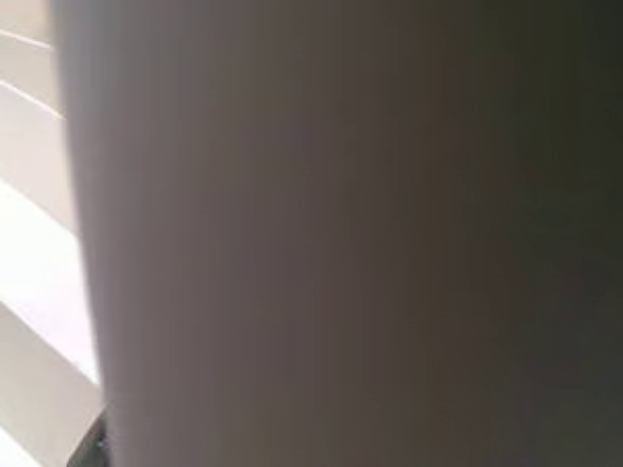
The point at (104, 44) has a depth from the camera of 0.054 m.
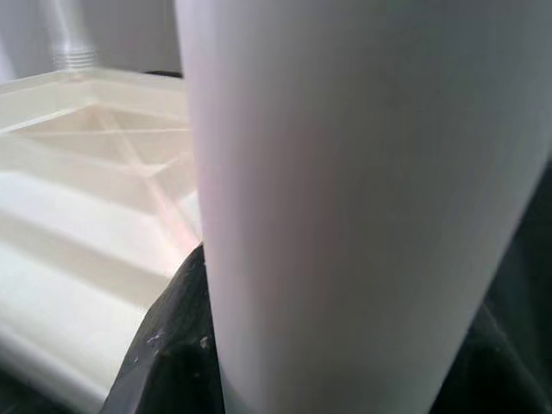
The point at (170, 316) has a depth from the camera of 0.061 m.
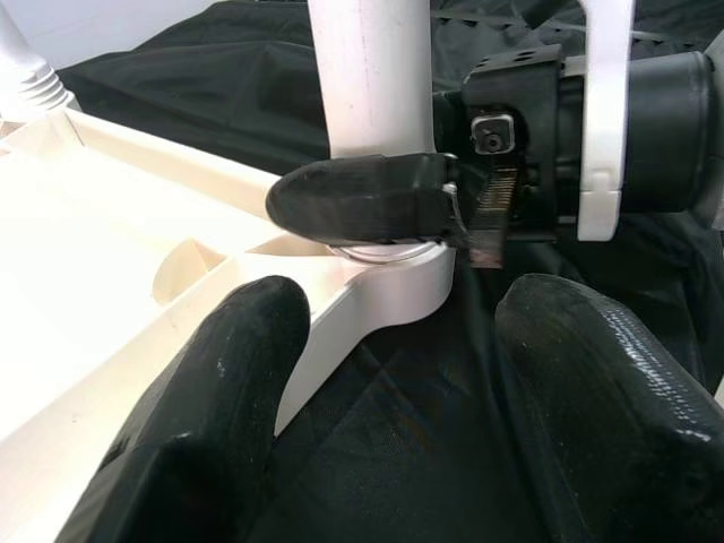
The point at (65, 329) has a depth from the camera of 0.213 m.
